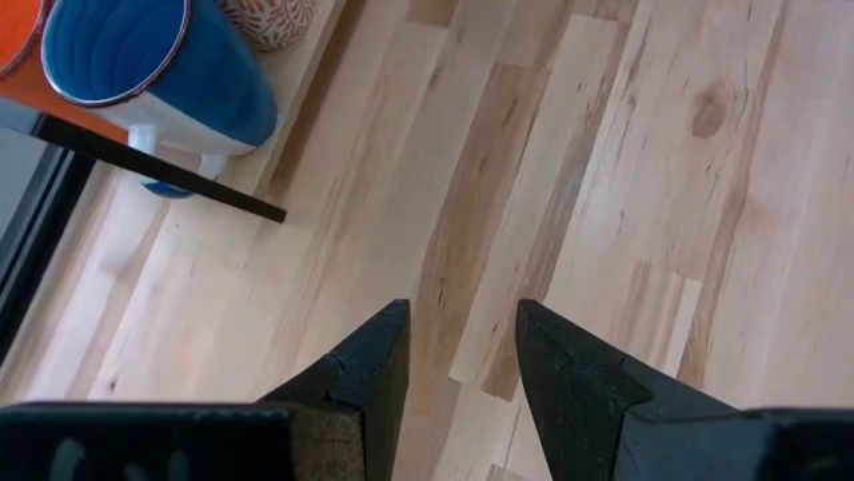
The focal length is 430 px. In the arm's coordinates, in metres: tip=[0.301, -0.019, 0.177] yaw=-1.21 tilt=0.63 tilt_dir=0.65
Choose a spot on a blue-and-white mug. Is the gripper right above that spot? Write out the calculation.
Blue-and-white mug: at (147, 58)
Spot straight below the gripper: (504, 341)
Offset right in the image ≈ -0.192 m
Offset up in the image ≈ 0.158 m
Image right, in the arm's axes = (cos(yaw), sin(yaw)) = (cos(-1.21), sin(-1.21)) = (0.353, -0.936)
Image up, in the arm's axes = (-sin(yaw), cos(yaw)) = (0.936, 0.353)
Move = offset right × image right + offset up × image up = -0.192 × (0.353, -0.936) + 0.158 × (0.936, 0.353) = (0.080, 0.235) m
Target = tip + move = (0.301, -0.019) + (0.080, 0.235) = (0.381, 0.216) m
Length of the move = √(0.080² + 0.235²) = 0.248 m
Lined up (within 0.02 m)? 0.248 ≥ 0.02, so no
